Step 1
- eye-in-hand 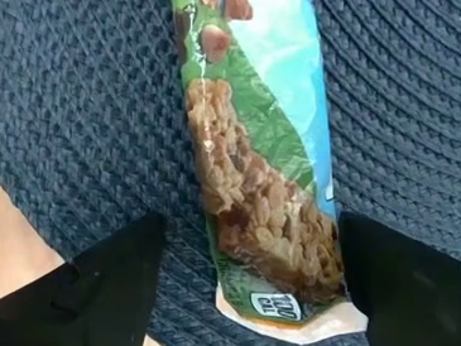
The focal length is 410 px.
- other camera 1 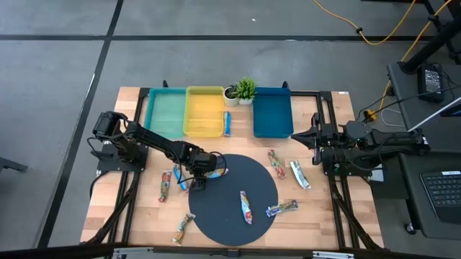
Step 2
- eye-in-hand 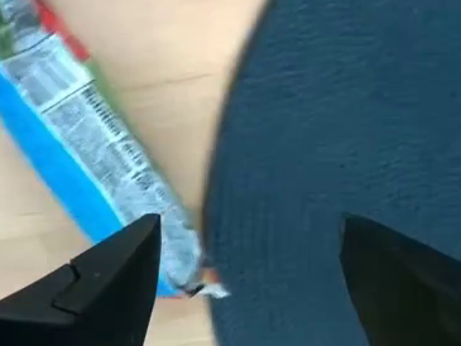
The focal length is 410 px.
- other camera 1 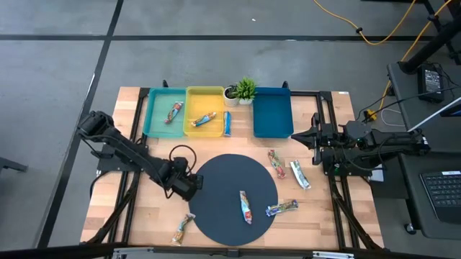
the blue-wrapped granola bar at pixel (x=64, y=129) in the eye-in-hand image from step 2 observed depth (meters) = 0.12
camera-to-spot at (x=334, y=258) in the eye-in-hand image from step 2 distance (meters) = 0.18
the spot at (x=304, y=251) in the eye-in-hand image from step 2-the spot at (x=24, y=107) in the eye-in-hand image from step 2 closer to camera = spot at (x=24, y=107) in the eye-in-hand image from step 2
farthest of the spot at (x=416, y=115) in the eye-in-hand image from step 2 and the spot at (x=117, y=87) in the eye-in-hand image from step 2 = spot at (x=416, y=115) in the eye-in-hand image from step 2
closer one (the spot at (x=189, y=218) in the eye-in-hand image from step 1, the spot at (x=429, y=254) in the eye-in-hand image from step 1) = spot at (x=429, y=254) in the eye-in-hand image from step 1
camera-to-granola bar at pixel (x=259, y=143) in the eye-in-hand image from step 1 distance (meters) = 0.09
